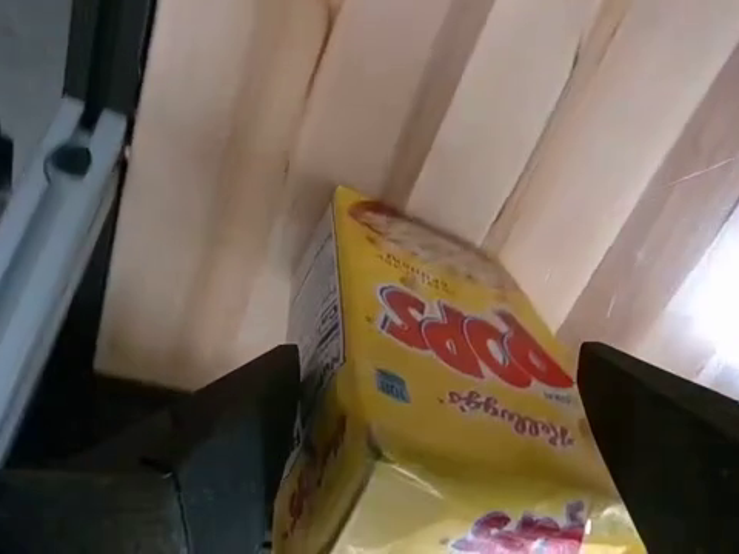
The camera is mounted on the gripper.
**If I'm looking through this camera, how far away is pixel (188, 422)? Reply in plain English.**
0.070 metres.

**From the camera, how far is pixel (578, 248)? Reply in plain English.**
Around 0.201 metres.

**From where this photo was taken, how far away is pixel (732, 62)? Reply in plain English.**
Looks like 0.170 metres.

